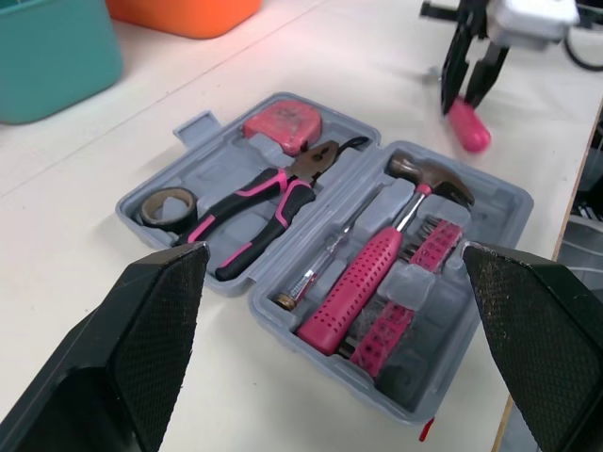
[request] Distance from camera: which is greater, the pink dotted-grip hammer at pixel column 323, row 330 or the pliers at pixel column 294, row 181?
[reply] the pliers
[request] How far off is the tape roll at pixel column 176, row 225 from whoever took this picture?
[reply] approx. 27.3 cm
[request] Any idea how wide the tape roll at pixel column 176, row 225 is?
[reply] approx. 4.5 cm
[request] Depth estimate for the tool case at pixel column 220, row 160, please.
[reply] approx. 32.6 cm
